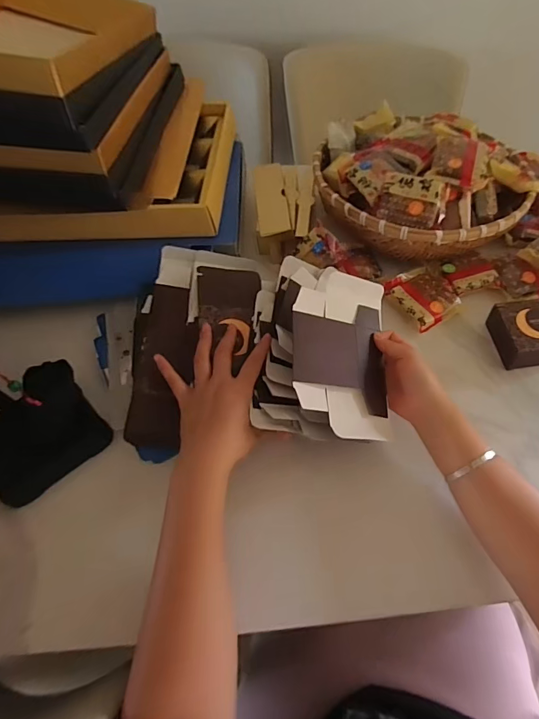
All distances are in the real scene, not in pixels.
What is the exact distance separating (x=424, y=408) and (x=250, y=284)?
11.06 inches

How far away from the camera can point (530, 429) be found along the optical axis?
46.0 centimetres

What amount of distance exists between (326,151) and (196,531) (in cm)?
60.9

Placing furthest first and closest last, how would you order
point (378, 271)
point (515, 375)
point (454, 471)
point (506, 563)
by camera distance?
point (378, 271), point (515, 375), point (454, 471), point (506, 563)

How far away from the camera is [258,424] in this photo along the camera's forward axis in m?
0.448

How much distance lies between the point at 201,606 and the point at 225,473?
112 mm

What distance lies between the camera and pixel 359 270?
23.50 inches

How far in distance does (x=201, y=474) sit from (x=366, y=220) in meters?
0.406

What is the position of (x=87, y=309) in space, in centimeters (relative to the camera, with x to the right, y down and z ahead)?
(-27.7, -8.1, 71.1)

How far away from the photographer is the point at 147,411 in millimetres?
505

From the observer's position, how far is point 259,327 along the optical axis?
526 millimetres

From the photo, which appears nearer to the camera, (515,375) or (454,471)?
(454,471)

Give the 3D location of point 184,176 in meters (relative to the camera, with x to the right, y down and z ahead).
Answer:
(-0.119, -0.281, 0.650)

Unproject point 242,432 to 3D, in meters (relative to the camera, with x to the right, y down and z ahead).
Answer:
(-0.022, 0.077, 0.438)

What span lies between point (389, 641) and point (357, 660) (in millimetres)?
45

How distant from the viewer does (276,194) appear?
64.7 centimetres

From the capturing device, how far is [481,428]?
1.561 ft

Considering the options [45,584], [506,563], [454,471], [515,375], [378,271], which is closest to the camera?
[506,563]

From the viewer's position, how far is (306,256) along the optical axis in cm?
60.6

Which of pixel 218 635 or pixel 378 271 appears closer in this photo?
pixel 218 635

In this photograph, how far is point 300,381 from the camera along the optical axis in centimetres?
43.4

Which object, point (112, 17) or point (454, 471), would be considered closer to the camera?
point (454, 471)

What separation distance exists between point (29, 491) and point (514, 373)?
2.020 feet
